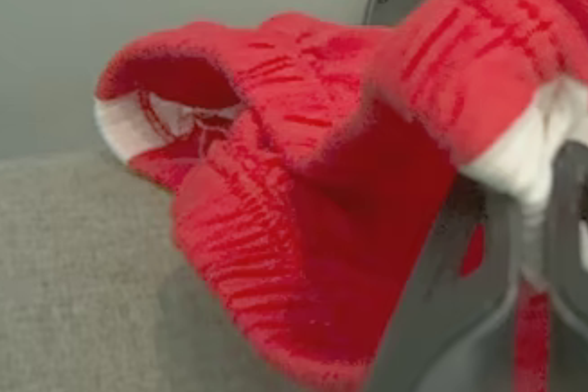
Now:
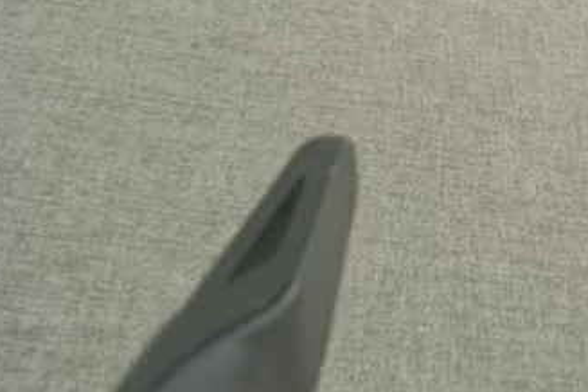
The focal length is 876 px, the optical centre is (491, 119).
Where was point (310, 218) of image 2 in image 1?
moved
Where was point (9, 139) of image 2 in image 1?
out of view
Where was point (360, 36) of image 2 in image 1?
out of view
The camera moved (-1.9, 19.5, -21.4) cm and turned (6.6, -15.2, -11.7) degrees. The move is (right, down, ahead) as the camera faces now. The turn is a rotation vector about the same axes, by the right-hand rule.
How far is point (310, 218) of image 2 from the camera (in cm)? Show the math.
In image 1: it moved, so can't triangulate
Depth by eye: about 9.2 cm
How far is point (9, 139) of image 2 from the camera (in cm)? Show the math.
In image 1: out of view, so can't triangulate
Depth by eye: about 18.7 cm
